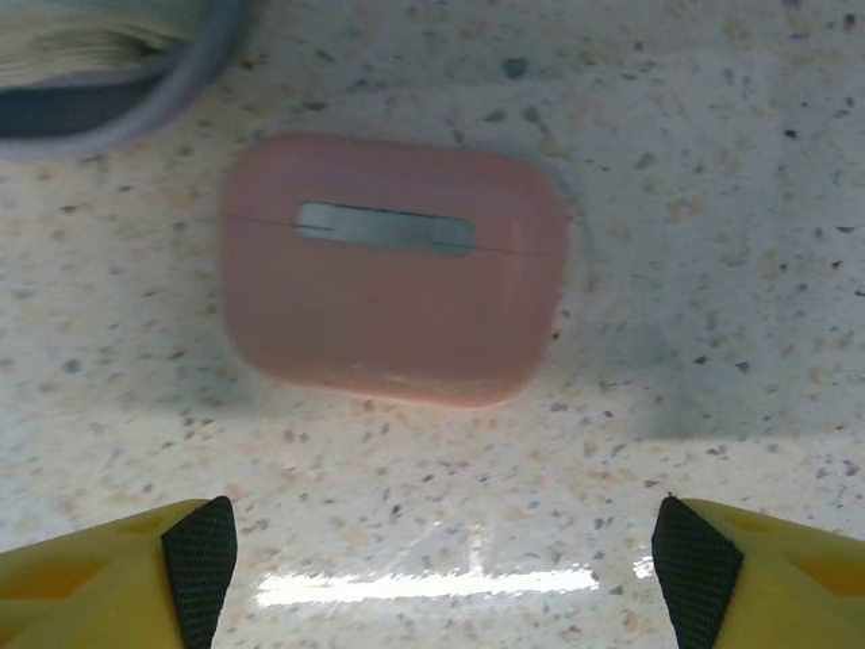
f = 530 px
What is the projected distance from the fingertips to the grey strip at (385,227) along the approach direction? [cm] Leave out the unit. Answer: 2.9
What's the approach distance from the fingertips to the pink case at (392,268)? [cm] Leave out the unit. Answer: 2.7
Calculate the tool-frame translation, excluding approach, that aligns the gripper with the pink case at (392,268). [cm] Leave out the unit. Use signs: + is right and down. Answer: (-0.9, -3.8)
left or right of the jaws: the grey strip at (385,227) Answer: left
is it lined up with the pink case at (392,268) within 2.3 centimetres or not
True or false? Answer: false
